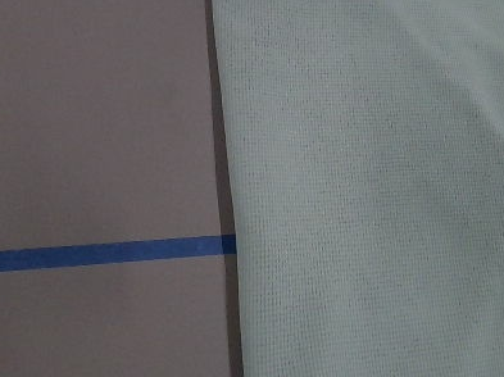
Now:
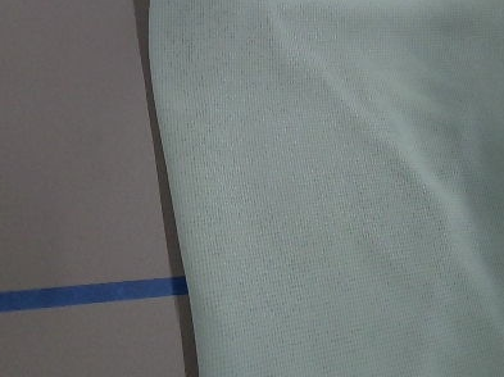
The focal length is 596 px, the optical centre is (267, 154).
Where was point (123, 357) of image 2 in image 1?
[205, 311]
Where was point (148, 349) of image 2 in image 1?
[230, 304]
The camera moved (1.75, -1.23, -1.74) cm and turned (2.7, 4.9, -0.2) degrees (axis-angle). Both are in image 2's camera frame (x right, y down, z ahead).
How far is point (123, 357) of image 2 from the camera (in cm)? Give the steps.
Match in image 1: (205, 311)
Lens distortion: small
Corrected for the turn = (205, 311) rotated by (-2.7, -4.9, 0.2) degrees = (151, 343)
Shift in x = 151 - 123 = 28 px
Pixels from centre = 151 - 267 = -116 px
Depth = (focal length × move right - pixels from centre × move ahead) / shift = (596 × 1.75 - (-116) × (-1.74)) / 28 = (1043 - 201.84) / 28 = 841.16 / 28 = 30.0 cm
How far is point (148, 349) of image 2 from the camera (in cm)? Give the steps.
Match in image 1: (230, 304)
Lens distortion: small
Corrected for the turn = (230, 304) rotated by (-2.7, -4.9, 0.2) degrees = (177, 336)
Shift in x = 177 - 148 = 29 px
Pixels from centre = 177 - 267 = -90 px
Depth = (focal length × move right - pixels from centre × move ahead) / shift = (596 × 1.75 - (-90) × (-1.74)) / 29 = (1043 - 156.6) / 29 = 886.4 / 29 = 30.6 cm
